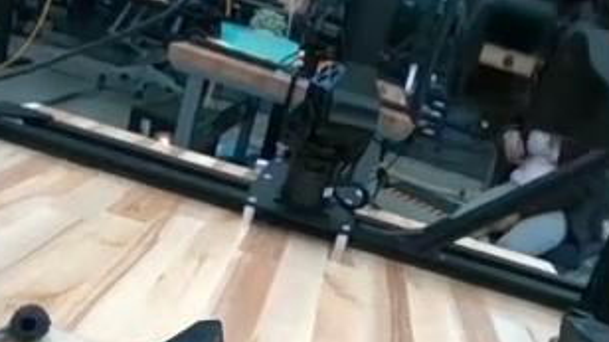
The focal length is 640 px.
What's the depth of the point at (74, 141) in this frame? Answer in a sentence.
=> The point at (74, 141) is at a depth of 776 mm.
Need the closer of the point at (337, 327) and the point at (167, 131) to the camera. Answer in a sentence.
=> Of the point at (337, 327) and the point at (167, 131), nearest the camera position is the point at (337, 327).
Find the distance between the point at (337, 327) and the point at (74, 141). Answer in a sentence.
=> Measured point to point, the point at (337, 327) and the point at (74, 141) are 417 mm apart.
what depth is the point at (538, 97) at
Answer in a sentence.
=> The distance from the camera to the point at (538, 97) is 346 mm.
Report the depth value at the point at (62, 176). Answer in a sentence.
=> The range from the camera to the point at (62, 176) is 692 mm.
